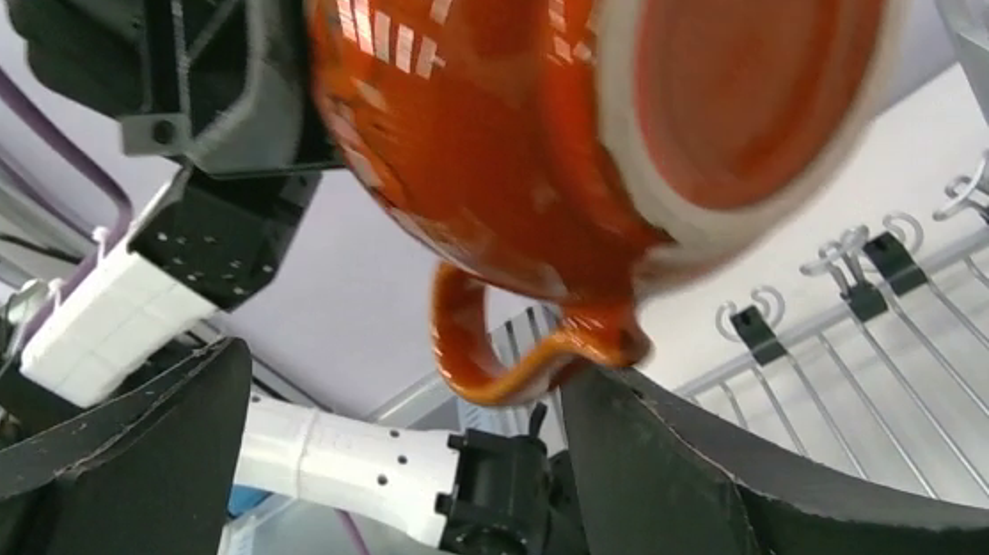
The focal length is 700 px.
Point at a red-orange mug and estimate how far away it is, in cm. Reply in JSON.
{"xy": [608, 41], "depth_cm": 6.9}
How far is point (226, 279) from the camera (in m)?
0.31
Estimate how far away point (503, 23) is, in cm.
7.3
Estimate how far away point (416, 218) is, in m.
0.09
